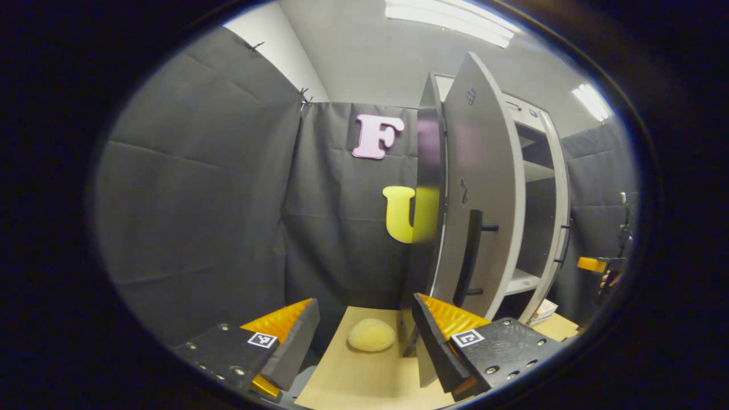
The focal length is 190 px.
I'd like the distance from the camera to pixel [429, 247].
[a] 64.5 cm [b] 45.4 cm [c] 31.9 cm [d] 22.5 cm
b
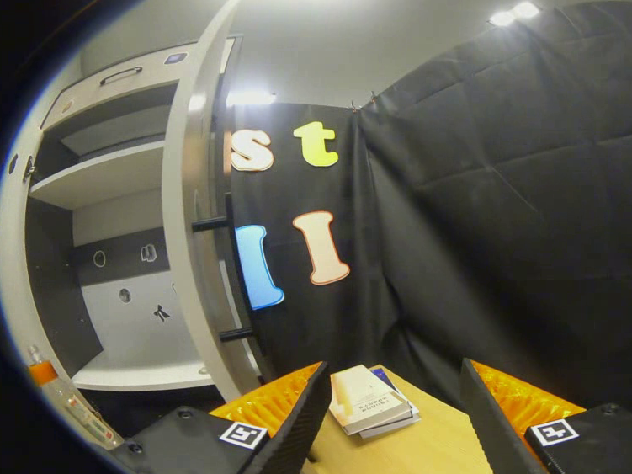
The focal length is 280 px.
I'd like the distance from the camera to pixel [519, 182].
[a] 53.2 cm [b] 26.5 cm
a
